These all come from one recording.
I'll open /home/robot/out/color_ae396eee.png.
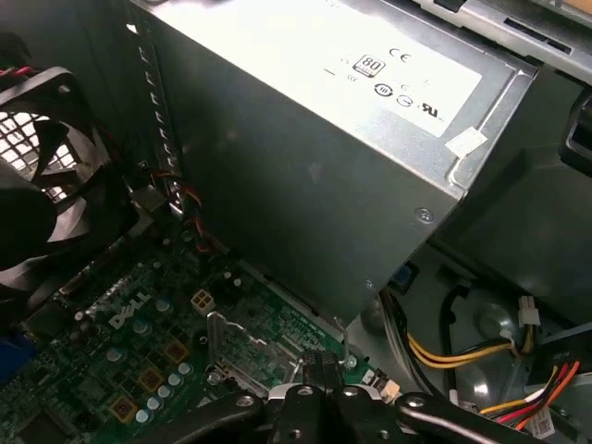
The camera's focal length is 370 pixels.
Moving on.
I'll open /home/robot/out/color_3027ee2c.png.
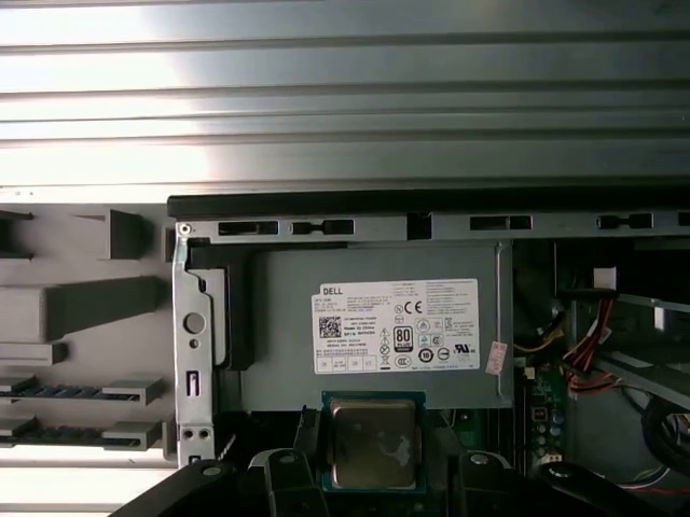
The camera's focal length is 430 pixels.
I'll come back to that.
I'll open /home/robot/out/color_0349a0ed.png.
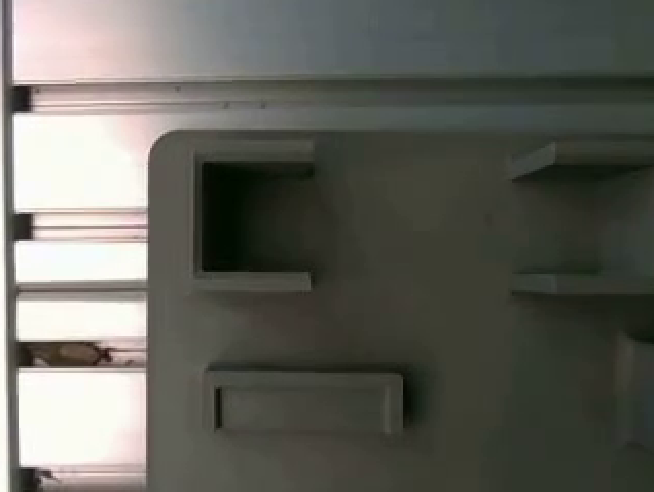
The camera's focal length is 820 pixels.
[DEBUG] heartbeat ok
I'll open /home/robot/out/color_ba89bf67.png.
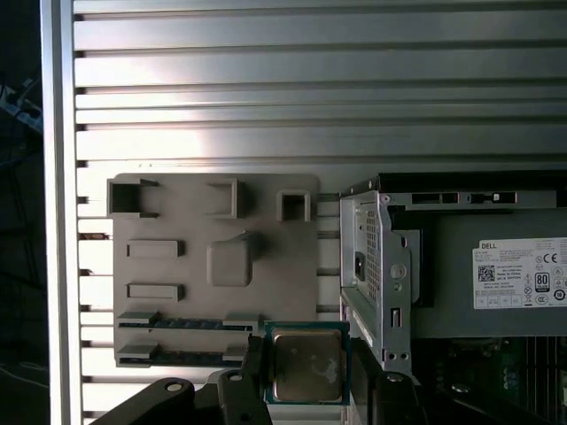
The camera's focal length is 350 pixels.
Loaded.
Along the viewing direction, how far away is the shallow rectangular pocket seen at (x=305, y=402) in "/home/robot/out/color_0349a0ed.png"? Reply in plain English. 9.2in or so.
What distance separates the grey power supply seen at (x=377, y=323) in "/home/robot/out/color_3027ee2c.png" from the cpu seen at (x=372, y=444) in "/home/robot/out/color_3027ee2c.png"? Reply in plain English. roughly 2.4in
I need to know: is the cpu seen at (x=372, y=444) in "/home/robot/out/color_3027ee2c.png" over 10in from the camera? No.
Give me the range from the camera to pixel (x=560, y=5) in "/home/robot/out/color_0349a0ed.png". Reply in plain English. The depth is 10.2in.
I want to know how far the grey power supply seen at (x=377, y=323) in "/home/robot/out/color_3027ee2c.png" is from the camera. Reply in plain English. The depth is 7.9in.
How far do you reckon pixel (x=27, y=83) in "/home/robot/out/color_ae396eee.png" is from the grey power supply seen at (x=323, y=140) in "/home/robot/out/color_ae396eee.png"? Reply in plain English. About 3.6in.
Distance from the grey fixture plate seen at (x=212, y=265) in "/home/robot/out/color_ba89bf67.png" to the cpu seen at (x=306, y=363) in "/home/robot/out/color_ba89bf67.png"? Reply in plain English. Approximately 4.1in.
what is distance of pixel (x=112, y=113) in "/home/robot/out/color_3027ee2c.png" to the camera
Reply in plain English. The camera is 14.2in from pixel (x=112, y=113) in "/home/robot/out/color_3027ee2c.png".
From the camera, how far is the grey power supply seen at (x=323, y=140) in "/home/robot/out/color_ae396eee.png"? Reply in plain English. The grey power supply seen at (x=323, y=140) in "/home/robot/out/color_ae396eee.png" sits about 4.9in away.
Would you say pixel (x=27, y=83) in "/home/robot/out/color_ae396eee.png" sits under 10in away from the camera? Yes.
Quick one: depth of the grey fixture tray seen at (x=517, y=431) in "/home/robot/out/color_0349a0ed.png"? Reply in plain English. Its depth is about 9.8in.
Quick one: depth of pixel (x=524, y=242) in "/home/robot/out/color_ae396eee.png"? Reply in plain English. Close to 8.7in.
